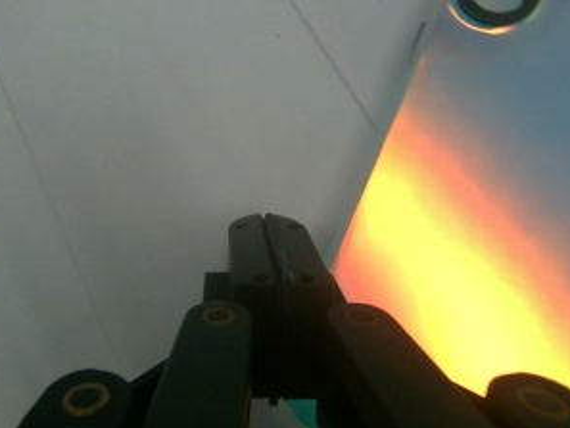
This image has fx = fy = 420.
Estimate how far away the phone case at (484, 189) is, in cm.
11.2
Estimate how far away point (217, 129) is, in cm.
12.0
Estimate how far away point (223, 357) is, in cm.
6.1
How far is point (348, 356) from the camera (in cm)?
6.3
